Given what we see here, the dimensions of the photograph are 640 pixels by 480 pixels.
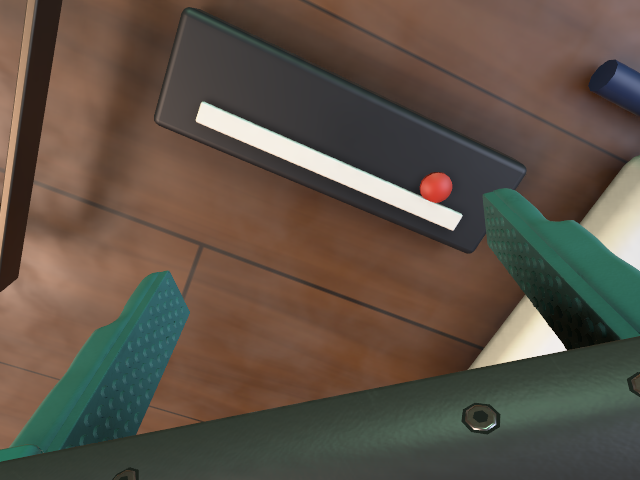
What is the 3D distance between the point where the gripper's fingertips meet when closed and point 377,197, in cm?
7.5

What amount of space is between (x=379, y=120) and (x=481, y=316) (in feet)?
0.49

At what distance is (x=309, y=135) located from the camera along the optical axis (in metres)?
0.21

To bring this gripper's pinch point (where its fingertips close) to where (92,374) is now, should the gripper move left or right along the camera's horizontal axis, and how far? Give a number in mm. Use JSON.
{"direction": "left", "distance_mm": 60}

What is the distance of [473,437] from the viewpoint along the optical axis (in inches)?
2.10

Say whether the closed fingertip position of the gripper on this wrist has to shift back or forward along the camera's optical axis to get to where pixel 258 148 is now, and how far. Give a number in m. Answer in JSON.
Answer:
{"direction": "forward", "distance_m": 0.053}

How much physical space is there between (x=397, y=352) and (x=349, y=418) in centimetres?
24.0

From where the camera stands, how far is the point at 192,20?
184 mm

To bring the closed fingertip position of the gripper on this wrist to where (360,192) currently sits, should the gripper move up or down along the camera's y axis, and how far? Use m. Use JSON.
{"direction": "up", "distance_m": 0.030}

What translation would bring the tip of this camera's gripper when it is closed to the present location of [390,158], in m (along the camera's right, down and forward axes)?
(0.033, -0.046, 0.059)

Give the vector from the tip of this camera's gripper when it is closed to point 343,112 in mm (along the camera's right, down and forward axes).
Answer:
(9, -66, 49)

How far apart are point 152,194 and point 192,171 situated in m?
0.03

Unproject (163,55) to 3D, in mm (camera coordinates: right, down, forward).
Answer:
(-76, -89, 208)

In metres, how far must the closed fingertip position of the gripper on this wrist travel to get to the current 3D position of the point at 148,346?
0.06

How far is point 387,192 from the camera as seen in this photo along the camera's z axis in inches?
8.49

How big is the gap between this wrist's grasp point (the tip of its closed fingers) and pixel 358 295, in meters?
0.12

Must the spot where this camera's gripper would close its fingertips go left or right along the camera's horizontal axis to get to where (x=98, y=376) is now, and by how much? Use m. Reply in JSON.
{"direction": "left", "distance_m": 0.058}

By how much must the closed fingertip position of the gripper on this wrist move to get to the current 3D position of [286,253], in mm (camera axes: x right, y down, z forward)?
(-22, 2, 104)

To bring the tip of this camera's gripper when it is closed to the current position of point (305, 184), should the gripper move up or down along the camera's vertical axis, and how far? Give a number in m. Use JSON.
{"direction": "up", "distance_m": 0.034}

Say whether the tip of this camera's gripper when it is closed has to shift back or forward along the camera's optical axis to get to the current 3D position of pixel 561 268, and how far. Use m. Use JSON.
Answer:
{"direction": "back", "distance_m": 0.055}
